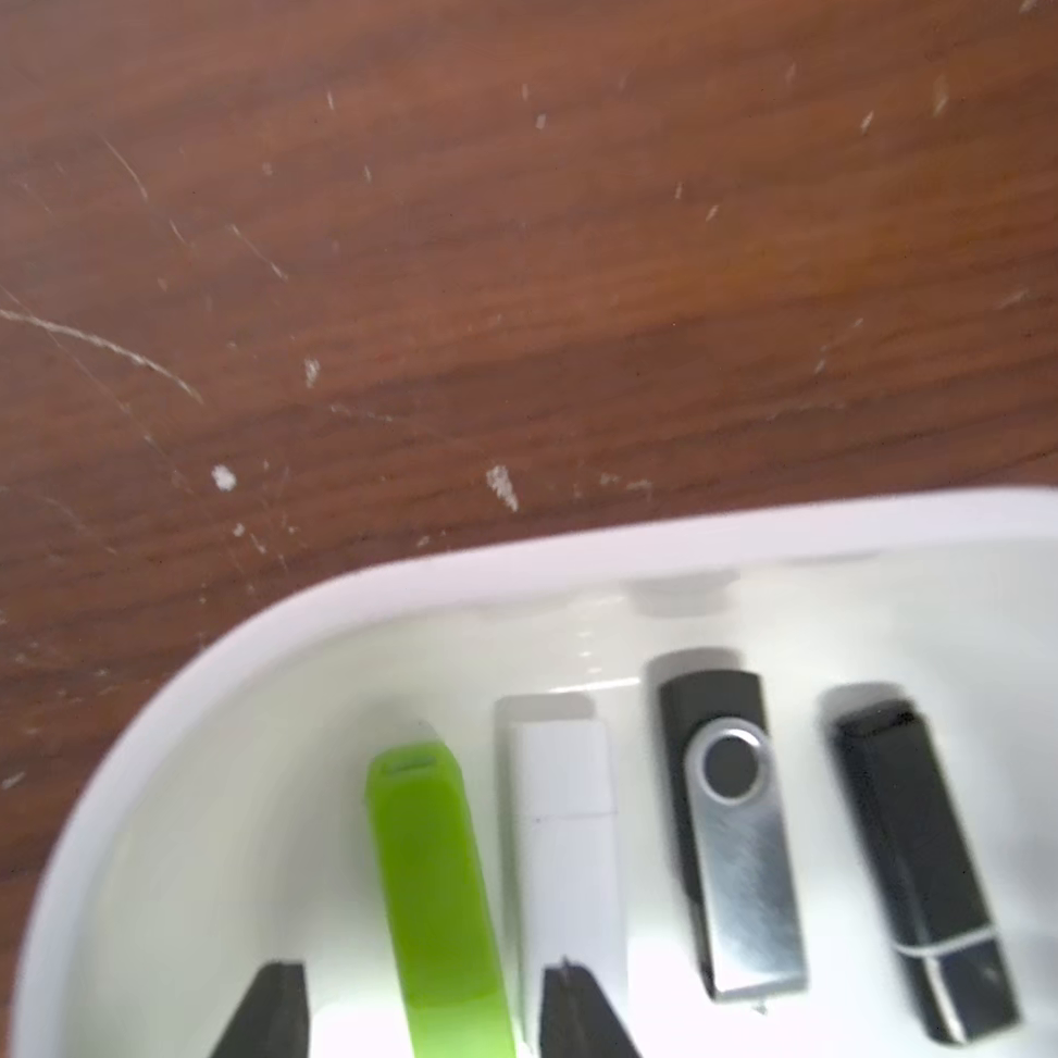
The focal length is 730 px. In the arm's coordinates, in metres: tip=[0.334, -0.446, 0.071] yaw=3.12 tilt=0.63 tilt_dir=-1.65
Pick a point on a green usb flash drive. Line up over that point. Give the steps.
Green usb flash drive: pixel (438, 915)
Going straight down, the gripper lands at: (420, 889)
Offset right in the image ≈ 0.003 m
Offset up in the image ≈ -0.005 m
Image right, in the arm's axes = (cos(yaw), sin(yaw)) = (cos(3.12), sin(3.12)) = (-1.000, 0.022)
Image up, in the arm's axes = (-sin(yaw), cos(yaw)) = (-0.022, -1.000)
Move = offset right × image right + offset up × image up = 0.003 × (-1.000, 0.022) + (-0.005) × (-0.022, -1.000) = (-0.003, 0.005) m
New position = tip + move = (0.334, -0.446) + (-0.003, 0.005) = (0.331, -0.441) m
Distance to move = √((-0.003)² + 0.005²) = 0.006 m
Lined up already (within 0.02 m)? 0.006 < 0.02, so yes
